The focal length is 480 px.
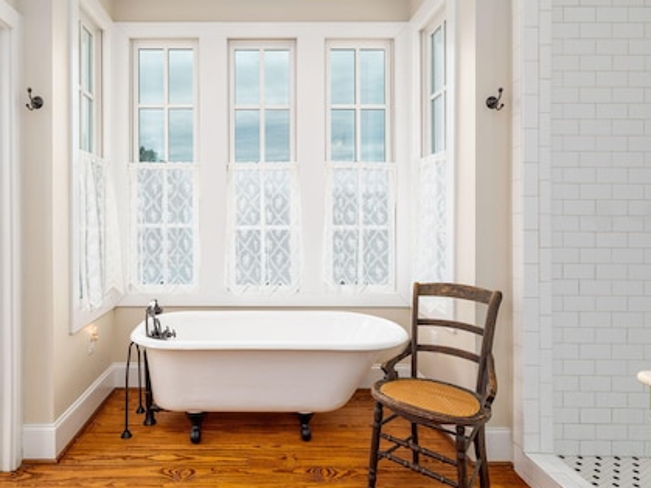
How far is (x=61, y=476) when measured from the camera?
2.16 meters

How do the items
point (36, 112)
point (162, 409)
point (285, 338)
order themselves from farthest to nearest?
1. point (285, 338)
2. point (162, 409)
3. point (36, 112)

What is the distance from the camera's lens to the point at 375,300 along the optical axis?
3.30 metres

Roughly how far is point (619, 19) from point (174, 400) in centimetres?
283

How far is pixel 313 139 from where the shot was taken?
328 cm

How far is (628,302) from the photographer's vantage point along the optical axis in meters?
2.39

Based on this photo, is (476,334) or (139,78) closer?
(476,334)

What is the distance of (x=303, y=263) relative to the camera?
10.8 ft

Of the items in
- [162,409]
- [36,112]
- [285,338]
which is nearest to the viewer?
[36,112]

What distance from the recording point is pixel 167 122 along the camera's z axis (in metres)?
3.26

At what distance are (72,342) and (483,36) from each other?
2626 mm

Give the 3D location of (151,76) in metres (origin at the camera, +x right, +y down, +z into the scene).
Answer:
(-1.21, -1.16, 3.25)

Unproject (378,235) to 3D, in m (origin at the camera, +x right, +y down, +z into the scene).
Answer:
(0.34, -0.06, 3.30)

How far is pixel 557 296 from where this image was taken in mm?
2363

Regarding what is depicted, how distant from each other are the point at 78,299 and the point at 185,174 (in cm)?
108

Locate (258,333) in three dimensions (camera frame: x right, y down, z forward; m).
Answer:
(-0.44, 0.57, 3.11)

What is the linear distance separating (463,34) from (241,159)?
159 cm

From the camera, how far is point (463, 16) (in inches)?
99.0

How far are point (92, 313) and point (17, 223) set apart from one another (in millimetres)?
755

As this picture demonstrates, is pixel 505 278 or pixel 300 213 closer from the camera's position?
pixel 505 278

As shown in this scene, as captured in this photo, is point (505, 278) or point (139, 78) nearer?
point (505, 278)

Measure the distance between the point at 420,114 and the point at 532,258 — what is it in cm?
127

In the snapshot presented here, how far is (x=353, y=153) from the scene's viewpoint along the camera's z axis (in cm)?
337
